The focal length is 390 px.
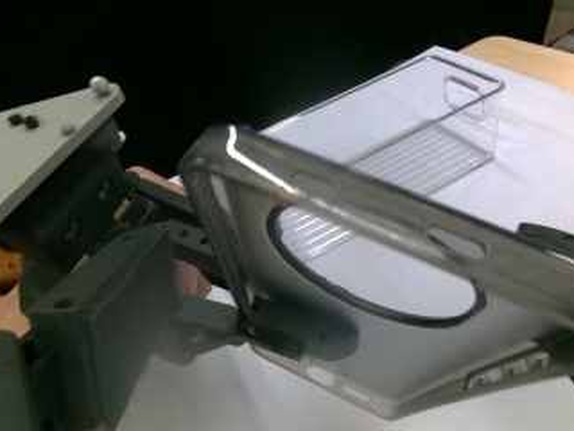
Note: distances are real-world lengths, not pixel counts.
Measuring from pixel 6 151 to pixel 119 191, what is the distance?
0.143ft

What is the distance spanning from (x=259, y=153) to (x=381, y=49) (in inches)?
51.43

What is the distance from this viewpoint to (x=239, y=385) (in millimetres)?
266

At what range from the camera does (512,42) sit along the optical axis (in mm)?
522

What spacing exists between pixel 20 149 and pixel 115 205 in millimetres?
44

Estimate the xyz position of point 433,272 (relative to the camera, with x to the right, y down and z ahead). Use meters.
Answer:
(0.108, 0.042, 0.283)

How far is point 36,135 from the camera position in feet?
0.438

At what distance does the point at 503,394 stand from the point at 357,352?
0.132 meters

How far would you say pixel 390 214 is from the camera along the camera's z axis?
0.227 feet

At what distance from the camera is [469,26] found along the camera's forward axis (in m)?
1.266

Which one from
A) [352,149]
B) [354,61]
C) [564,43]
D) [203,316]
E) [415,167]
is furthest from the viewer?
[564,43]

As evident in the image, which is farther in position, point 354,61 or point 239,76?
point 354,61

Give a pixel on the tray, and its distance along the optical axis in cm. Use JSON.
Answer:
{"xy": [427, 135], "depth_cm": 39.5}

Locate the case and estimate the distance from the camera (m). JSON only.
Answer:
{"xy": [373, 207], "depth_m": 0.070}

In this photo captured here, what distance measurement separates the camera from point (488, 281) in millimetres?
67

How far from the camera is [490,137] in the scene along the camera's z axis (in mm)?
364

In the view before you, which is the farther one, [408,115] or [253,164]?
[408,115]

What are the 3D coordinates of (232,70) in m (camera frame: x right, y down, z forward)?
(-0.141, -0.375, 1.017)

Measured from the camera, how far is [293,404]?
24.6 cm
